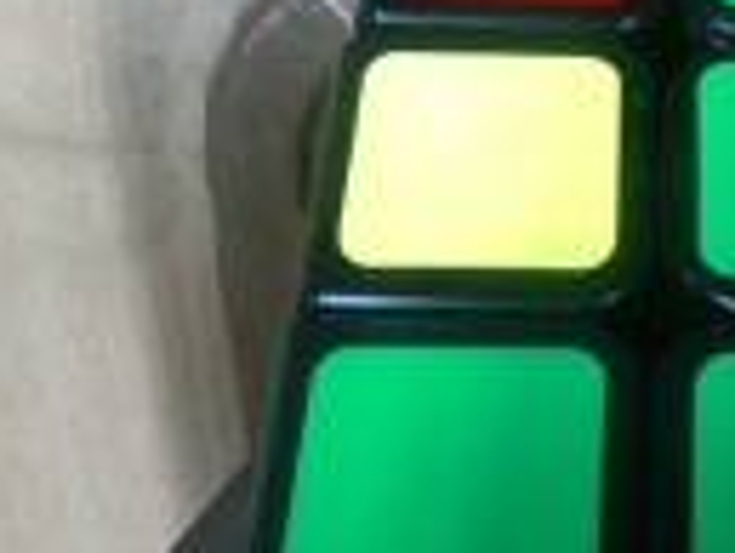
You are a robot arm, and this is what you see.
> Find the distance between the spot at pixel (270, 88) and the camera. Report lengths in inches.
Roughly 6.3 inches.
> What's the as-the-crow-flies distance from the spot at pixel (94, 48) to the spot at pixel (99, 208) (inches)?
~0.7 inches
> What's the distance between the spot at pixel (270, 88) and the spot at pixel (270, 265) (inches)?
Somewhere around 0.8 inches.
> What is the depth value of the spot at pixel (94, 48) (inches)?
Around 6.4 inches.
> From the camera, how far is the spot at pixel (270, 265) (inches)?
Its depth is about 6.4 inches.
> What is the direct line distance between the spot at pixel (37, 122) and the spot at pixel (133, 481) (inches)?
1.8 inches or so.
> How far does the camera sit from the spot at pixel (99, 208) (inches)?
Estimated at 6.5 inches.
